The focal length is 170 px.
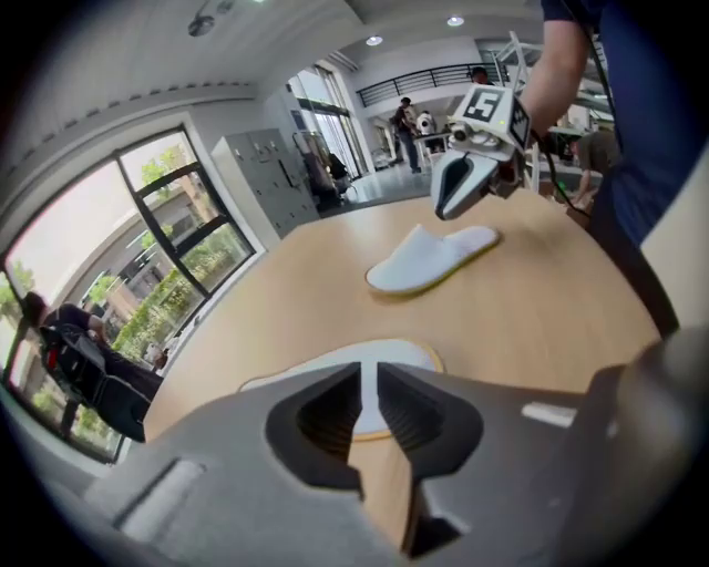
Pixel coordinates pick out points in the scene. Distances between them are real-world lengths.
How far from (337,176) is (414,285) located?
3.78 m

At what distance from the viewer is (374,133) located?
4.41 metres

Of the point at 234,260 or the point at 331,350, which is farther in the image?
the point at 234,260

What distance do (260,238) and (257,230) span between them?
124mm

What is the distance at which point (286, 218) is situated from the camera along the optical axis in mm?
1932

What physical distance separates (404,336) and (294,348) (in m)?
0.17

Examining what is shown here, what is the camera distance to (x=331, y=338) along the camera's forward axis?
0.752ft

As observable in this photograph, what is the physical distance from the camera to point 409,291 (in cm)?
23.5

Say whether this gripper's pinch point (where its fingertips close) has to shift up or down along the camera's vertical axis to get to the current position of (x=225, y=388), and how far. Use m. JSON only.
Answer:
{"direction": "down", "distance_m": 0.136}

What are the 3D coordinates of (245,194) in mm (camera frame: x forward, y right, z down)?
(1535, -1319, -977)

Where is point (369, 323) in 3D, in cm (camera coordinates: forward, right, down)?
(22.5, 1.1, 6.0)

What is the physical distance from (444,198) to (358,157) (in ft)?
19.36

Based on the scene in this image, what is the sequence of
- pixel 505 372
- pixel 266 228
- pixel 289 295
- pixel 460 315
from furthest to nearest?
pixel 266 228 > pixel 289 295 > pixel 460 315 > pixel 505 372

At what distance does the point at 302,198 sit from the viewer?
7.053 ft

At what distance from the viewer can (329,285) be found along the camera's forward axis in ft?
1.09

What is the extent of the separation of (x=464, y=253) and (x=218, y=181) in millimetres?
2552

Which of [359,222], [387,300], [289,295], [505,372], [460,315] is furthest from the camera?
[359,222]

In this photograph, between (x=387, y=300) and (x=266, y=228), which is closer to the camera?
(x=387, y=300)

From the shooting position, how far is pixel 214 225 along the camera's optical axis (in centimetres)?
165.1

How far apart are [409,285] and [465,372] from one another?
5.25 inches

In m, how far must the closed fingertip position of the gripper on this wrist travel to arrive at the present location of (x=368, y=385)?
0.05

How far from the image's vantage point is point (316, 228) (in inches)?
26.15

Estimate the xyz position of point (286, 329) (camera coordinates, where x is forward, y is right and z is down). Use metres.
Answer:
(0.274, -0.134, 0.088)

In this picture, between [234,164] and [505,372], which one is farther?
[234,164]

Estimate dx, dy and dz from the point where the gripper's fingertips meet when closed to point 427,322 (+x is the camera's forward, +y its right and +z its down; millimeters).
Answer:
(85, 73, -1)

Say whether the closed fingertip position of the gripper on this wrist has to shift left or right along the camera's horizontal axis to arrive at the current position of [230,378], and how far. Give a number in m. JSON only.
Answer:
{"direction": "left", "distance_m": 0.241}

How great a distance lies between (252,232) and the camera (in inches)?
76.34
